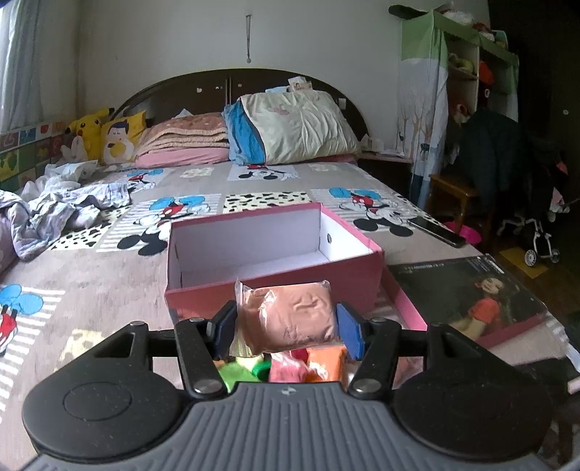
Question: Give the pixel coordinates of the brown clay packet.
Answer: (290, 315)

Question: Where in the image can you see a cartoon-print bedspread?
Answer: (90, 283)

Question: Give the pixel coordinates of the open pink box.
Answer: (208, 300)

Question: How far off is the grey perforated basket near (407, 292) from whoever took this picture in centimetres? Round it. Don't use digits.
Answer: grey perforated basket not visible

